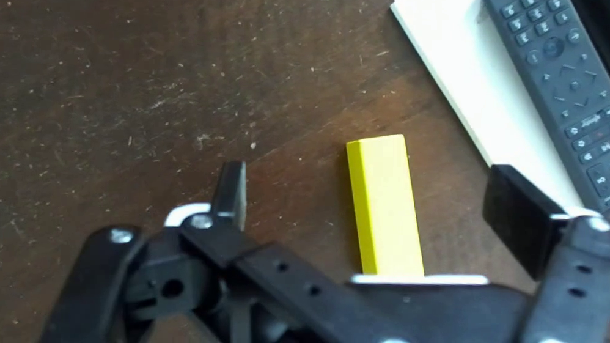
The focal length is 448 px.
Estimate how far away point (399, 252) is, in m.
0.25
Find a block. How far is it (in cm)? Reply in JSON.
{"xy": [389, 177], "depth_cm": 25.2}
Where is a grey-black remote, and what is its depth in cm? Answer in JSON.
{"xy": [569, 73], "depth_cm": 27.3}
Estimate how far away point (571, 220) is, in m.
0.12
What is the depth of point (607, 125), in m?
0.27
